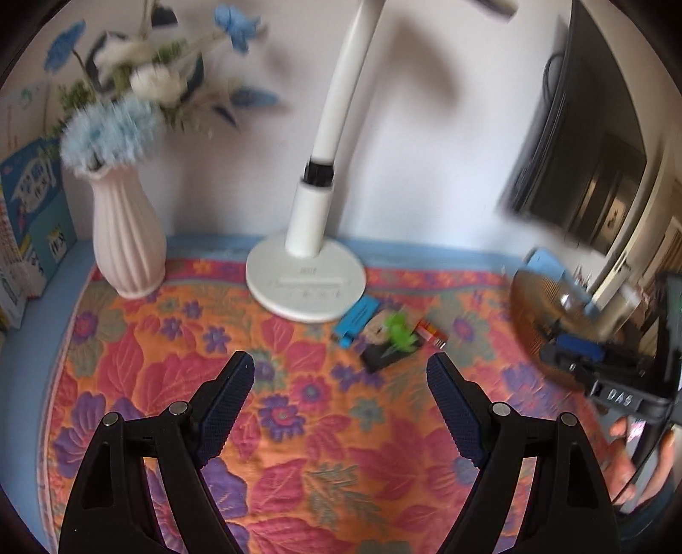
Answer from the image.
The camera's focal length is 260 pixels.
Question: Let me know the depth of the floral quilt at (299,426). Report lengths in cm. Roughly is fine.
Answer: 20

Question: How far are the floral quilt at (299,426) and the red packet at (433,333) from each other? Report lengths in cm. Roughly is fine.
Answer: 19

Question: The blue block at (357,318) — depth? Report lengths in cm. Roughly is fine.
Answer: 29

